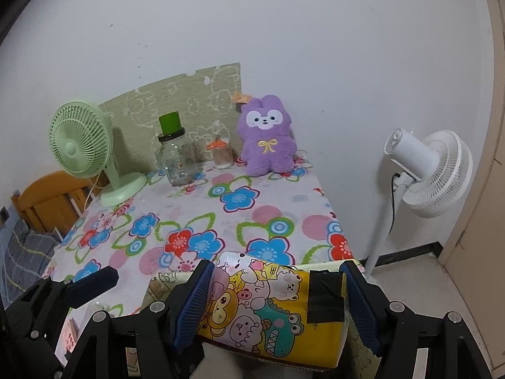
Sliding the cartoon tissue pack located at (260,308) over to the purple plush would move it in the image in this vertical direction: up.
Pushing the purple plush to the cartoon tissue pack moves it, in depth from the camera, closer
